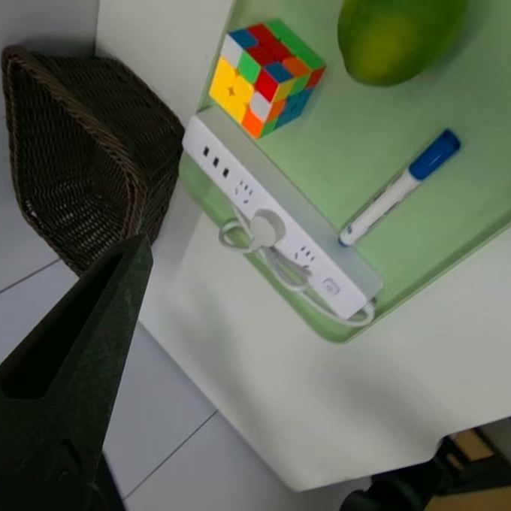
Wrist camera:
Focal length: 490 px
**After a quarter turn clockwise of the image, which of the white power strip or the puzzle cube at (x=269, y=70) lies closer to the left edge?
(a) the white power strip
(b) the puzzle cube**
(a)

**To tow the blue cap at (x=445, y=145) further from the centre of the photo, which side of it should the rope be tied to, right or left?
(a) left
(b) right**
(b)

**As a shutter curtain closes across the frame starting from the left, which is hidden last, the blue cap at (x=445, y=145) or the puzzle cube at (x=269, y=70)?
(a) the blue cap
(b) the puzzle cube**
(a)

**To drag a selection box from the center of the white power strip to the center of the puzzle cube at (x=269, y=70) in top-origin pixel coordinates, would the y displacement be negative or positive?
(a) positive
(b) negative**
(b)

